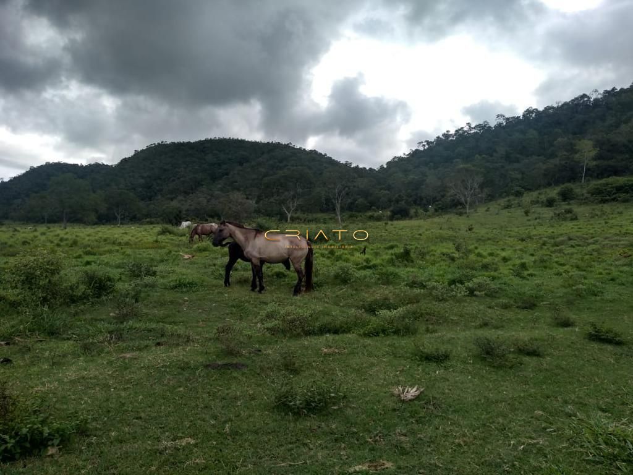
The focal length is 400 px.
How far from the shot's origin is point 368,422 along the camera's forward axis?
4445 millimetres

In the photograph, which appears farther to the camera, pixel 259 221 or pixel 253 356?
pixel 259 221

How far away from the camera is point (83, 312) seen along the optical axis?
8406 millimetres

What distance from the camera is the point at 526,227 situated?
1261 inches

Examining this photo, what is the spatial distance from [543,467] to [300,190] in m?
57.8

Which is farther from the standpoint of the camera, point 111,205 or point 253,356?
point 111,205

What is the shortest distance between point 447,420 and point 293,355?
2.51 meters

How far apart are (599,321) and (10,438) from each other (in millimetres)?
10087

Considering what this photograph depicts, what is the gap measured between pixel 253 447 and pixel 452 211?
53717mm

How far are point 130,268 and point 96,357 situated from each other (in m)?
6.71

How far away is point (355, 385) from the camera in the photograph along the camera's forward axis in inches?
209

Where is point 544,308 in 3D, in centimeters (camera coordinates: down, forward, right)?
(170, 949, 546)

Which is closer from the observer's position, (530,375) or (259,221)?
(530,375)

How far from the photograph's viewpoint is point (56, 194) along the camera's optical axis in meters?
56.0

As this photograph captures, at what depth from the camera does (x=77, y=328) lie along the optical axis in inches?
287

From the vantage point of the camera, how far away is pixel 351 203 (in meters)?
64.9

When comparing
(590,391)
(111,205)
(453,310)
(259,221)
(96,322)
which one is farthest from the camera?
(111,205)

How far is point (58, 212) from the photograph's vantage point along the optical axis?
189ft

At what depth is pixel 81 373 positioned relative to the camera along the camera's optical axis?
5.37 metres

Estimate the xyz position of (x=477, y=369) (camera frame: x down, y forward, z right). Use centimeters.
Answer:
(196, 589, 239)

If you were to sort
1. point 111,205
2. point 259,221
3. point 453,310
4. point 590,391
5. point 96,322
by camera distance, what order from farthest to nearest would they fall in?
point 111,205 > point 259,221 > point 453,310 > point 96,322 > point 590,391

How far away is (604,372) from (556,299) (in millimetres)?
4703

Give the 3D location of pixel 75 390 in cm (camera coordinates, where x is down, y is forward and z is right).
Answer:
(190, 491, -299)
